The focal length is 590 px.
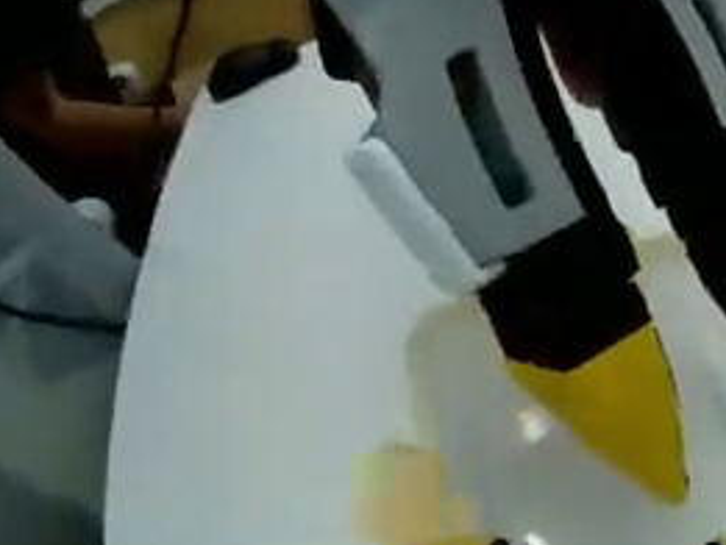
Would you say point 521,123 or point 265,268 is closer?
point 521,123

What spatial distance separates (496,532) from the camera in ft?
0.662

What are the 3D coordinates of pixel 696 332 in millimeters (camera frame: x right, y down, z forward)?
(142, 26, 223)

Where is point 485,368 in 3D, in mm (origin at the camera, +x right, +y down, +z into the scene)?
(53, 42, 253)

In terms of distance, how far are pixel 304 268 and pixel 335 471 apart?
0.132 meters

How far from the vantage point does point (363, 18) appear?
0.087 metres

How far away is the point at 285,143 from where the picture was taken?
1.519ft

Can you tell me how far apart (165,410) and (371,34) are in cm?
27.4

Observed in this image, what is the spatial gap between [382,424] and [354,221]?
0.143 meters

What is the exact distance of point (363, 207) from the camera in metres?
0.367

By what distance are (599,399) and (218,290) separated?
297 mm

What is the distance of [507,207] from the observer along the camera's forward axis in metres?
0.094

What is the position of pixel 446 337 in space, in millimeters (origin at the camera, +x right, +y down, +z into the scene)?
(39, 30, 273)

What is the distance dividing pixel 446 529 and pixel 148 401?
19.3 cm

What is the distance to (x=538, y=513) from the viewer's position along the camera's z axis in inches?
7.90

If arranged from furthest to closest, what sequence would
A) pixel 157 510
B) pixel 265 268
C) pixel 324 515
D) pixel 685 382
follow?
pixel 265 268 > pixel 157 510 > pixel 324 515 > pixel 685 382

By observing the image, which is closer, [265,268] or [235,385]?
[235,385]

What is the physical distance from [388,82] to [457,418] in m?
0.181

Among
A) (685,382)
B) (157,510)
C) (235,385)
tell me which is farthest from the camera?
(235,385)

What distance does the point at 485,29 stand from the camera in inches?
3.54

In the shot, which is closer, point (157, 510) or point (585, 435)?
point (585, 435)

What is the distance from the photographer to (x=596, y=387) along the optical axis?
0.098 meters

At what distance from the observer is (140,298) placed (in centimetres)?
39.1
